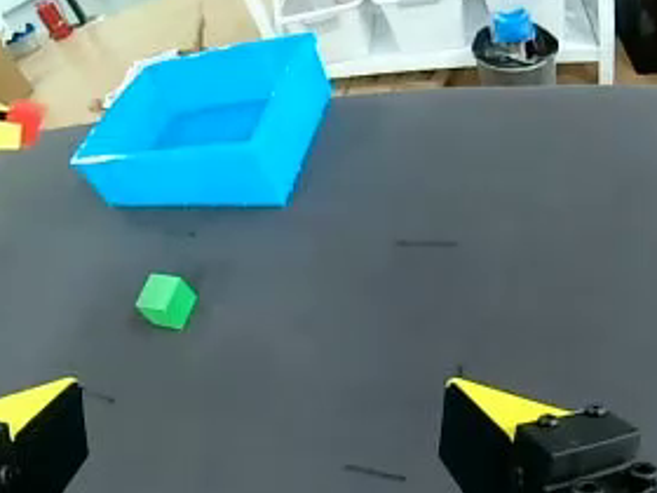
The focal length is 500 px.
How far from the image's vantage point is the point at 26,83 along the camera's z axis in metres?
2.716

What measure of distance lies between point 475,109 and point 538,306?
203mm

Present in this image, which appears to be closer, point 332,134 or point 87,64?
point 332,134

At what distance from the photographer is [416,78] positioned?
160.6cm

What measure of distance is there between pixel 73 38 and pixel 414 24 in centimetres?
281.2

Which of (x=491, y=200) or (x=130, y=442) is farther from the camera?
(x=491, y=200)

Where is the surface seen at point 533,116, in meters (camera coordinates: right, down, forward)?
(0.176, -0.108, 0.387)

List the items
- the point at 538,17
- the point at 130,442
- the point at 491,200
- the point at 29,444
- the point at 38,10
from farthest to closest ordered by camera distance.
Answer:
the point at 38,10, the point at 538,17, the point at 491,200, the point at 130,442, the point at 29,444

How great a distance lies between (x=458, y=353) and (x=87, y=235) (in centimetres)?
38.7

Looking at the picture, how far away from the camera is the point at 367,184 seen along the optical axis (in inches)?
15.70

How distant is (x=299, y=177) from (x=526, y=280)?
0.708ft

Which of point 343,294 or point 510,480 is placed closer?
point 510,480

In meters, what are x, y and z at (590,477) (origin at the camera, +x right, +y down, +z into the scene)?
(0.045, 0.039, 0.069)

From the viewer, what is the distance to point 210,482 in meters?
0.278

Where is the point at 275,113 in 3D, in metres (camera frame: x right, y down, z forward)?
(-0.042, -0.107, 0.389)

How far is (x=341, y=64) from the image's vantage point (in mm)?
1626

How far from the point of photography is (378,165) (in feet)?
1.338

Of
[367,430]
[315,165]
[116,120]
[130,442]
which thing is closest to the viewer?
[367,430]

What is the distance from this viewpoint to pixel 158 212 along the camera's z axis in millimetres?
463

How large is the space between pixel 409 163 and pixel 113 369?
290 mm

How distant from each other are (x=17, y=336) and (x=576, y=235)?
19.36 inches

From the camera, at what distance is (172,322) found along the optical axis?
356mm

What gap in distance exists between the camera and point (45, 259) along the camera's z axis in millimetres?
477
